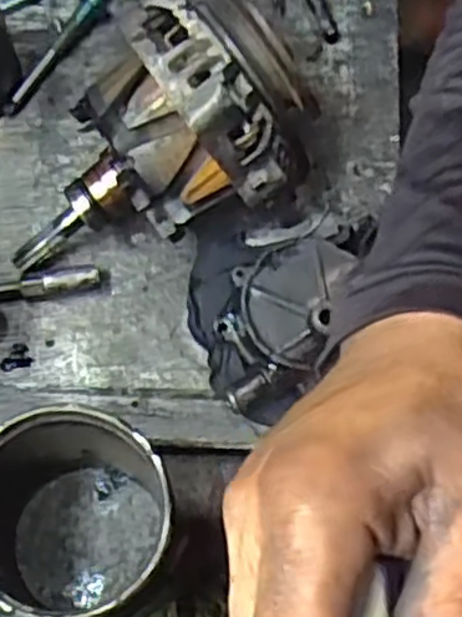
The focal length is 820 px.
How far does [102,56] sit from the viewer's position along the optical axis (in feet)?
1.953

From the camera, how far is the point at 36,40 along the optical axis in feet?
1.948

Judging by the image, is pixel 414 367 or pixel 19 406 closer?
pixel 414 367

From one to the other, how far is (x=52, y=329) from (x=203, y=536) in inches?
6.43

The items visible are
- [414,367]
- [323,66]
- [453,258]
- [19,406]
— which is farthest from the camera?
[323,66]

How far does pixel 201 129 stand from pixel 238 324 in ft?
0.404

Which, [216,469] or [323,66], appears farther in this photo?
[323,66]

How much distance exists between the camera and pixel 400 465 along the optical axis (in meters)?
0.207

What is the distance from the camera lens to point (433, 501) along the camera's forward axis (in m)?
0.211

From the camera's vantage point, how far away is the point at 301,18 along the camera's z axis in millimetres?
616

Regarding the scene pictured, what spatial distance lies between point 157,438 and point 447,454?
12.54 inches

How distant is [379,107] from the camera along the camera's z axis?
596mm

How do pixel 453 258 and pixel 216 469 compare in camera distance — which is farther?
pixel 216 469

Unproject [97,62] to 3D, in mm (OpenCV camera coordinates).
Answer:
(-94, -168, 595)

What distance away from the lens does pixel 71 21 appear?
585 mm

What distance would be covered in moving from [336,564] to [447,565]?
0.029 meters

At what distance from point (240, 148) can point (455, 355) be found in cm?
24.0

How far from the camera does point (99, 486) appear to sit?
1.709ft

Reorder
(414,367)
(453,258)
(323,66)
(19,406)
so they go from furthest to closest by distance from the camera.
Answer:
(323,66) > (19,406) > (453,258) > (414,367)

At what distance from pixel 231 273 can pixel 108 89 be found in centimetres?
13.1

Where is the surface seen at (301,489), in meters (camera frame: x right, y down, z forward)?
(0.017, 0.045, 0.199)

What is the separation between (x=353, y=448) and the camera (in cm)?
20.7

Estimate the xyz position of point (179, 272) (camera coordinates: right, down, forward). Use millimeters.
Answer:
(-34, -22, 543)
